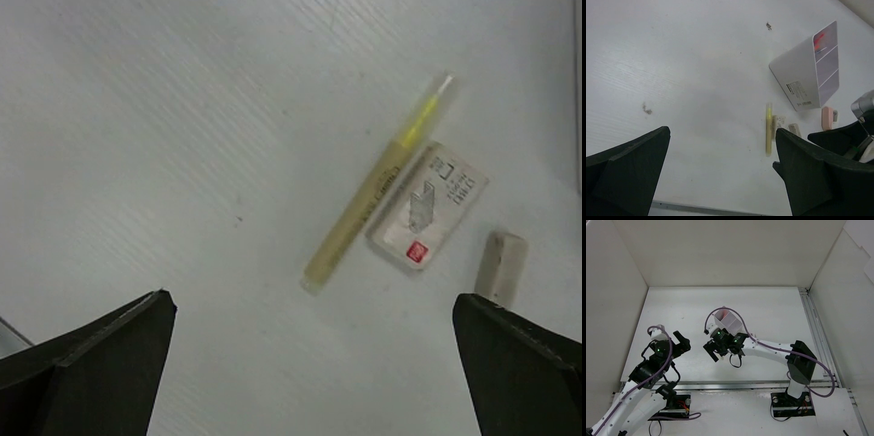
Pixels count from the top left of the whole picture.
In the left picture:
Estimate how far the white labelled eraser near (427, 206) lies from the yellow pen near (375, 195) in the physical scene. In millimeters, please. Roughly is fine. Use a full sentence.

A string stretched from the yellow pen near (375, 195) to the white labelled eraser near (427, 206) would measure 24 millimetres.

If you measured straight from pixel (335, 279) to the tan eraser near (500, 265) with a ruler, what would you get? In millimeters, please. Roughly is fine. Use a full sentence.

A straight line from pixel (335, 279) to the tan eraser near (500, 265) would be 77 millimetres long.

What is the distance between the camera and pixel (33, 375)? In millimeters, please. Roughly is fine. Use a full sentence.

The camera depth at pixel (33, 375) is 82 millimetres.

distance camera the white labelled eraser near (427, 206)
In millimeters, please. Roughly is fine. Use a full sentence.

Measured from the camera, the white labelled eraser near (427, 206) is 213 millimetres away.

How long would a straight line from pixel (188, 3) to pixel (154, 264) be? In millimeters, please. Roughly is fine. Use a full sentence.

Pixel (188, 3) and pixel (154, 264) sit about 121 millimetres from each other.

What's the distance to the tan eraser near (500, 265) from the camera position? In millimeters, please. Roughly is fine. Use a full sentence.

In this image, the depth of the tan eraser near (500, 265) is roughly 214 millimetres.

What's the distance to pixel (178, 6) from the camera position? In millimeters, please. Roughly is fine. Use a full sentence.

The camera sees pixel (178, 6) at a depth of 216 millimetres.

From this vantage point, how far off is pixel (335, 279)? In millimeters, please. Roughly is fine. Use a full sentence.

From where the picture was taken, pixel (335, 279) is about 235 millimetres away.

